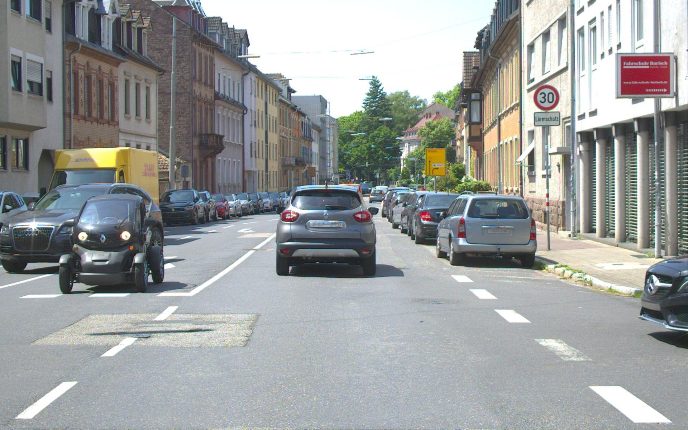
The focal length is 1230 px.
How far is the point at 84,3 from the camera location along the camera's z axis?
5256 centimetres

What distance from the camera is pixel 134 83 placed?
201 feet

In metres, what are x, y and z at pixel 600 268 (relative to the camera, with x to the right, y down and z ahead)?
(4.64, 1.03, 21.98)

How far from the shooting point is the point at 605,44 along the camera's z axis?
31.0 metres

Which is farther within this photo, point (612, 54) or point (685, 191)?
point (612, 54)

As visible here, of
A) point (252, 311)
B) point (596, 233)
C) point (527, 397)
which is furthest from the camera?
point (596, 233)

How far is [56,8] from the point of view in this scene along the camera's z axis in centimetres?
4663

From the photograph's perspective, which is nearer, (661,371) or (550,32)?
(661,371)

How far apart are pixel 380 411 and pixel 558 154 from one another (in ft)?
105

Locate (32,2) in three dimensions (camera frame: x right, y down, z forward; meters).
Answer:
(-11.05, -7.40, 43.91)

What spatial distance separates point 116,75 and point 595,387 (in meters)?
50.6

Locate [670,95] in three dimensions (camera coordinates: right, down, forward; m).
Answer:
(5.83, -2.03, 21.76)

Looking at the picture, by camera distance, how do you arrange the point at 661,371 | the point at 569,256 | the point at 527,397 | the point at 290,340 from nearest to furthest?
the point at 527,397, the point at 661,371, the point at 290,340, the point at 569,256

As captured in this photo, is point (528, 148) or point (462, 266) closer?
point (462, 266)

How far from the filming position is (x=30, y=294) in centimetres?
1783

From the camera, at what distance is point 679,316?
1195 cm

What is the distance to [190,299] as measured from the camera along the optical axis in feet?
54.8

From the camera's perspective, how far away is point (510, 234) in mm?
23798

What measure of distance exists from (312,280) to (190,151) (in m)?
60.2

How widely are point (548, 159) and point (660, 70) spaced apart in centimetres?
1947

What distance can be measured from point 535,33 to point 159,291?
28924 millimetres

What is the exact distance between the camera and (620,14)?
28.3 m

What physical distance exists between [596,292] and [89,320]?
7935 millimetres
